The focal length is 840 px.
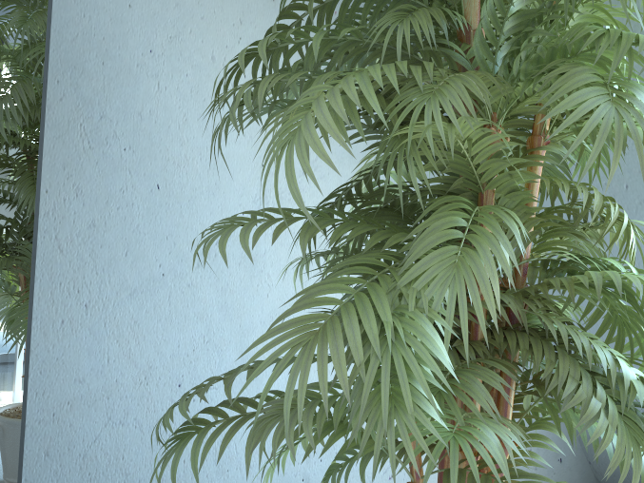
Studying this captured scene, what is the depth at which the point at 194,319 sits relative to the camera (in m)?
2.26

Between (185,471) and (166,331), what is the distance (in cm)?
38

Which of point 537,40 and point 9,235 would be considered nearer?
point 537,40

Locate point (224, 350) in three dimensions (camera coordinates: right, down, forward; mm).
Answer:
(-260, 293, 2317)

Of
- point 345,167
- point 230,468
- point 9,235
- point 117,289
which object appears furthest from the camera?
point 345,167

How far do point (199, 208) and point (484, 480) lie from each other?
1233 millimetres

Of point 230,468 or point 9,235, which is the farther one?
point 230,468

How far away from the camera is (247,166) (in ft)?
7.59

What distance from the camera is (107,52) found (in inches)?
81.4

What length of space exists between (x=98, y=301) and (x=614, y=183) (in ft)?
4.61

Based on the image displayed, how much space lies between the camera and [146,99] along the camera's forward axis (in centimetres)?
213

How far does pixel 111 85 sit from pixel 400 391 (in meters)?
1.36

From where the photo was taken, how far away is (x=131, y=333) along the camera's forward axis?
7.09 feet

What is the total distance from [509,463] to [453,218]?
527mm

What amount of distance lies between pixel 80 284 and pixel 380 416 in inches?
50.2

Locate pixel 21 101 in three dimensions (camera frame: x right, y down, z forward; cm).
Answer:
(-69, -32, 198)

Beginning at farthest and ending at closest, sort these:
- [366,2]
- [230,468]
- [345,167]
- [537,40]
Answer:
[345,167] → [230,468] → [366,2] → [537,40]

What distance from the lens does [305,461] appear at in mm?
2499

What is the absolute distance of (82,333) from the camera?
2087mm

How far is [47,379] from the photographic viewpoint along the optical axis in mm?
2047

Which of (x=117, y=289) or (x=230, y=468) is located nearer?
(x=117, y=289)

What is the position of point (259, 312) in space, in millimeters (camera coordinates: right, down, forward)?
(-173, 196, 2369)

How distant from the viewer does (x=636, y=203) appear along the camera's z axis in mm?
2289
